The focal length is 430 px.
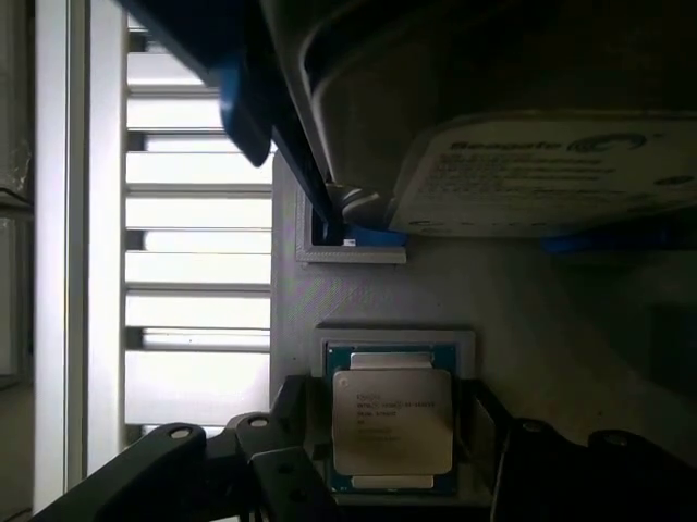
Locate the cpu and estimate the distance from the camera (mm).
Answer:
(392, 422), 148 mm

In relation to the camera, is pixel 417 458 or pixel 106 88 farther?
pixel 106 88

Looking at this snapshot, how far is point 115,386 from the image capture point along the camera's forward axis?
0.17 m

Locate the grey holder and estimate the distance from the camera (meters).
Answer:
[466, 352], 0.152 meters

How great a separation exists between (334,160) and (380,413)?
110mm

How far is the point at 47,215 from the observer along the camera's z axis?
172 millimetres

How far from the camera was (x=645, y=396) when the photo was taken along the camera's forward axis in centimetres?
15.8

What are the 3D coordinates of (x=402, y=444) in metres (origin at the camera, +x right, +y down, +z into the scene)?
(0.019, 0.062, 0.148)

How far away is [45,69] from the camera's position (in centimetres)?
17.2

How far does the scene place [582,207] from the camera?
0.304 feet

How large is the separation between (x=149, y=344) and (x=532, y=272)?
155 mm

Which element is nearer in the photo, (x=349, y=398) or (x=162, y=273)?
(x=349, y=398)

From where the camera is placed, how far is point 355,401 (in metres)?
0.15

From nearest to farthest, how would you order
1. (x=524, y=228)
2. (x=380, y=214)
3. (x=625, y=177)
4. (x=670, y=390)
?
1. (x=625, y=177)
2. (x=380, y=214)
3. (x=524, y=228)
4. (x=670, y=390)

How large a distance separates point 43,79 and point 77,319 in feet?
0.32

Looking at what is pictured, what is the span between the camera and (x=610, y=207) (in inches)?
3.65

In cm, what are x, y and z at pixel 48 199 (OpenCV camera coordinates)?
(-12.1, -2.7, 17.2)

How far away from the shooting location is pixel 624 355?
0.16 m
